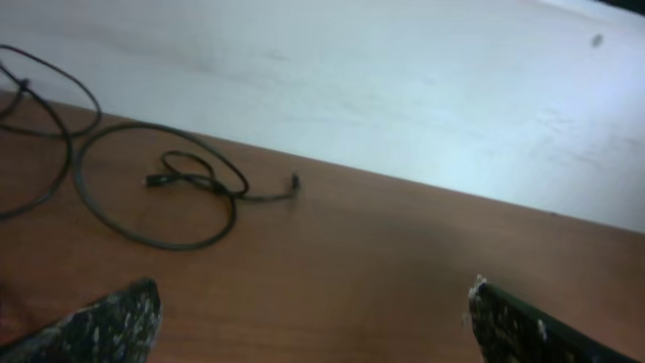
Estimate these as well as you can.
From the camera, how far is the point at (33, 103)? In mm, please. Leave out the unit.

553

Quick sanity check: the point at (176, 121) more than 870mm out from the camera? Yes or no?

No.

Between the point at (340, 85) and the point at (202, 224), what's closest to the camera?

point at (202, 224)

